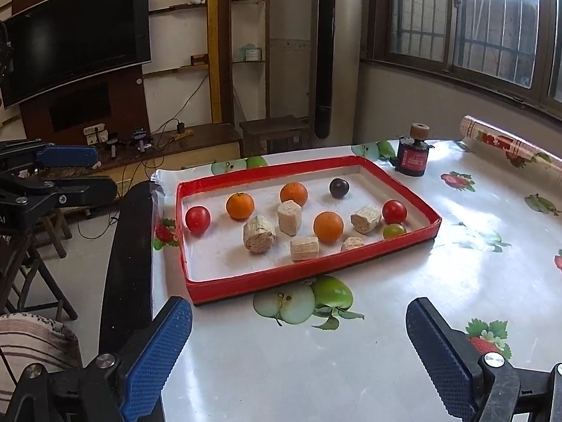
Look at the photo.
In the real world, how wide is the green fruit @ (330, 293) in cm? Round it. -> About 4 cm.
Any idea how far the red-rimmed white tray @ (217, 265) is from the green fruit @ (330, 293) in cm? Round it. -> The distance is about 12 cm.
